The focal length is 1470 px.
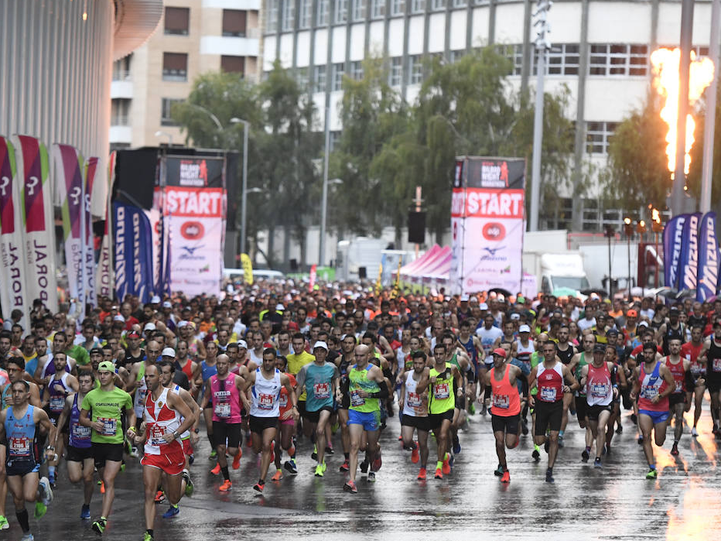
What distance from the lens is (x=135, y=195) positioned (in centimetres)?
4649

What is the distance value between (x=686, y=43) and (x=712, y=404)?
17374 millimetres

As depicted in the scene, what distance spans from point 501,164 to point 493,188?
0.74m

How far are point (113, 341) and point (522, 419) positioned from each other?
708 cm

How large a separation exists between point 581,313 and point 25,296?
1299 cm

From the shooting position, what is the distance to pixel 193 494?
1609 cm

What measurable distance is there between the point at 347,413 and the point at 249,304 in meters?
14.3

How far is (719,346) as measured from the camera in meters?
21.6

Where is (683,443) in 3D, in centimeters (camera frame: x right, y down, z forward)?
(461, 246, 2112)

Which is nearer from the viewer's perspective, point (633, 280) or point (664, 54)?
point (664, 54)

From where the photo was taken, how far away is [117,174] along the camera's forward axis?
1631 inches

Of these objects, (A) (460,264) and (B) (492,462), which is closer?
(B) (492,462)

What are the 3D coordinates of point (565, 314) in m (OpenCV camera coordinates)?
(4.30, 0.92, 30.98)

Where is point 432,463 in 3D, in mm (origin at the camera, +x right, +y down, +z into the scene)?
(905, 2448, 18641)

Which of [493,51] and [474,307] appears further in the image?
[493,51]

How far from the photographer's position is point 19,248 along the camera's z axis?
76.0ft

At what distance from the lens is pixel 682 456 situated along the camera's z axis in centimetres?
1960

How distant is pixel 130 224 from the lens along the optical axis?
33.8 metres

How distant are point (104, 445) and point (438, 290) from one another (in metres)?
38.3

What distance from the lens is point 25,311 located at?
76.1 feet

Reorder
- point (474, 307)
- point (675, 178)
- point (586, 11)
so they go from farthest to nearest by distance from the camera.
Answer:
point (586, 11) → point (675, 178) → point (474, 307)

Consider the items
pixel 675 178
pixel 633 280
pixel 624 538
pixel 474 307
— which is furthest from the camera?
pixel 633 280

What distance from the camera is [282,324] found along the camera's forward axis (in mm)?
23015
